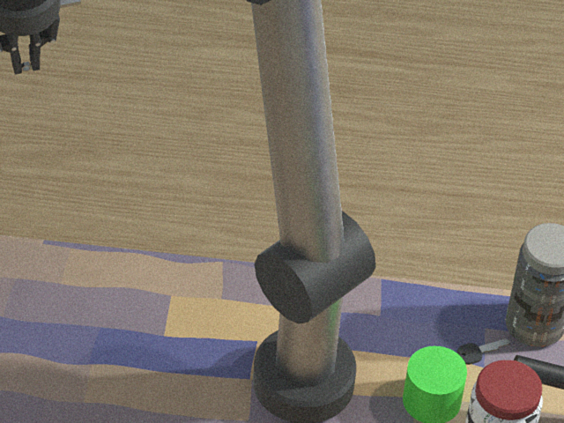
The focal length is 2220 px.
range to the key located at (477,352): 2.18 m
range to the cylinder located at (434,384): 2.10 m
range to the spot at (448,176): 3.18 m
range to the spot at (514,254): 3.09 m
